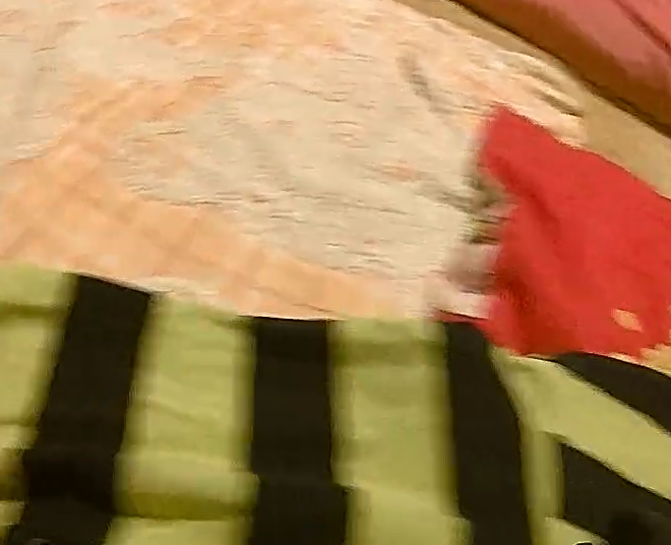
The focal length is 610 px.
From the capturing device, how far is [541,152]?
1.495ft

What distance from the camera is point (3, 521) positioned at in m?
0.180

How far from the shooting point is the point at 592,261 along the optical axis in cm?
38.6

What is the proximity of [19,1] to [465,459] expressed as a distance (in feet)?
1.852

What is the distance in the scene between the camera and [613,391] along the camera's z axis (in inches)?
11.89

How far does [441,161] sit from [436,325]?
0.651 ft

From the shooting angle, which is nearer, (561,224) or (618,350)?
(618,350)

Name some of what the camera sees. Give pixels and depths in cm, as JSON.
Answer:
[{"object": "peach quilted cover", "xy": [82, 127], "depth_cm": 36.6}]

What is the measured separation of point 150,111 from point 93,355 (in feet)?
0.706

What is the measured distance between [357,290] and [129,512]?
6.85 inches

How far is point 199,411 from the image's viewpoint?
24.1 cm

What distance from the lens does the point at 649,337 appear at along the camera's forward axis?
0.359 metres

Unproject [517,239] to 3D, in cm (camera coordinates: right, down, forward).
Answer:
(10.6, -2.2, 34.5)

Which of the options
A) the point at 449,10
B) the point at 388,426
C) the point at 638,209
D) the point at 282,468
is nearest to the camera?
the point at 282,468

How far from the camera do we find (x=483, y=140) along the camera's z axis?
447mm

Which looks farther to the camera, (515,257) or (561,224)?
(561,224)

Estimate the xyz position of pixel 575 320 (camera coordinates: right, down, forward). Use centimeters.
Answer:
(14.0, 2.4, 33.3)

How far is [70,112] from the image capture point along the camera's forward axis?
0.375 meters
